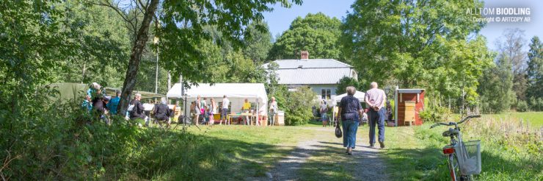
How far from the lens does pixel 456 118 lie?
18500mm

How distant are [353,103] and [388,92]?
27.9 meters

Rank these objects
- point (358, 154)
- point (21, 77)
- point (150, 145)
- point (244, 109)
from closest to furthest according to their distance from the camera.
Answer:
point (21, 77) < point (150, 145) < point (358, 154) < point (244, 109)

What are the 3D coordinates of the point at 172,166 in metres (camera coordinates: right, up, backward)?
(-1.37, -1.06, -6.27)

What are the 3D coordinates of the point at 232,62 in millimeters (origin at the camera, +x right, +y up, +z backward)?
(-3734, 2739, -43719)

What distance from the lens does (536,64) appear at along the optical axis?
6650 centimetres

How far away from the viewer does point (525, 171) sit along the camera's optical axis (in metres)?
6.23

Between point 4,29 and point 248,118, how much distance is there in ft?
60.2

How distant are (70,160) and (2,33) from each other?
6.57 feet

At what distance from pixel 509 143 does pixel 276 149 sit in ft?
19.6

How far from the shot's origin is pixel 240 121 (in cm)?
2530

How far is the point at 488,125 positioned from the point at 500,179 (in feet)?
30.1

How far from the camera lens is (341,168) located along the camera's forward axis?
24.1 ft

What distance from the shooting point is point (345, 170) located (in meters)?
7.29

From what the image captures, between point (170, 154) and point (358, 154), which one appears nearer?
point (170, 154)

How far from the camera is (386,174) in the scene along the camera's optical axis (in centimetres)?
700

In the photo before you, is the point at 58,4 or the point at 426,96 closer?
the point at 58,4

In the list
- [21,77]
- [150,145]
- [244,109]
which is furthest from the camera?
[244,109]

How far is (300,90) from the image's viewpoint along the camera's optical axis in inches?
1198

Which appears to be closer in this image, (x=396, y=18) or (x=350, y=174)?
(x=350, y=174)

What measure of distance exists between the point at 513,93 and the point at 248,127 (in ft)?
153

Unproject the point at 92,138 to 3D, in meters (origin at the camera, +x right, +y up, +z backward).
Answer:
(-2.06, -0.55, -5.21)

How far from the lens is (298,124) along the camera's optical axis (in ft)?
90.4
